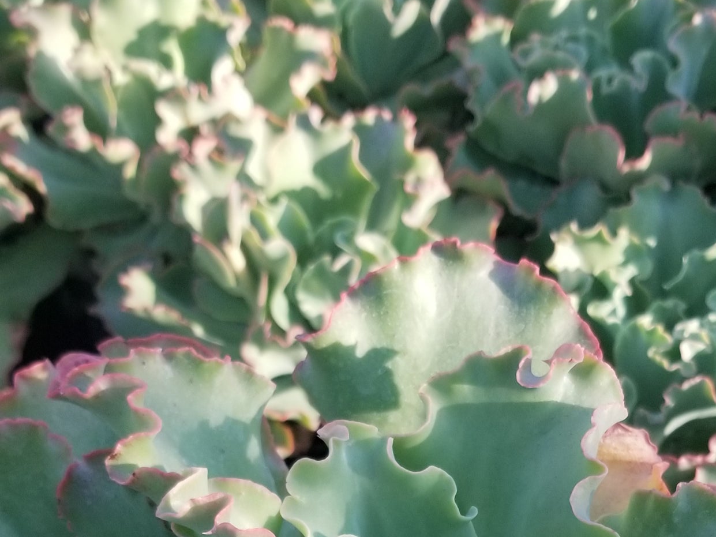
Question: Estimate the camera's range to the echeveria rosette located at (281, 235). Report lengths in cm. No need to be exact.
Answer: 88 centimetres

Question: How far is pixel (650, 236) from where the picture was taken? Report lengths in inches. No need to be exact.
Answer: 35 inches

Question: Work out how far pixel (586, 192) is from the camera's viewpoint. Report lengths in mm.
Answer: 929 millimetres

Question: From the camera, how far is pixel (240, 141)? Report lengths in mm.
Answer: 874 millimetres

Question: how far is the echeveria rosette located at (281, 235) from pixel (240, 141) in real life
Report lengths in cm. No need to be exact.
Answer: 5 centimetres

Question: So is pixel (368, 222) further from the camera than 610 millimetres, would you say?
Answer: yes

